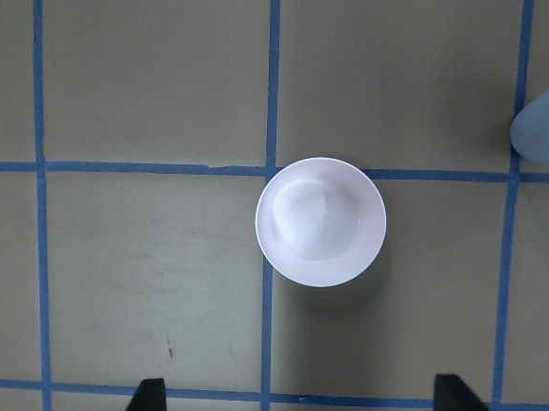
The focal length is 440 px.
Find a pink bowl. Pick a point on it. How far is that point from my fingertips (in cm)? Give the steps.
Where the fingertips would meet: at (296, 385), depth ≈ 16.0 cm
Pink bowl: at (320, 220), depth ≈ 44.6 cm
Ahead = object depth − fingertip depth = 44.6 − 16.0 = 28.6 cm
Right of the fingertips ≈ 4.5 cm
Down from the fingertips ≈ -6.4 cm
Total distance = √(ahead² + right² + down²) = √(28.6² + 4.5² + (-6.4)²) = 29.7 cm
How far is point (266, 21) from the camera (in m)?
0.433
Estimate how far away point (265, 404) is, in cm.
47.1
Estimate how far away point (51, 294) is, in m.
0.473
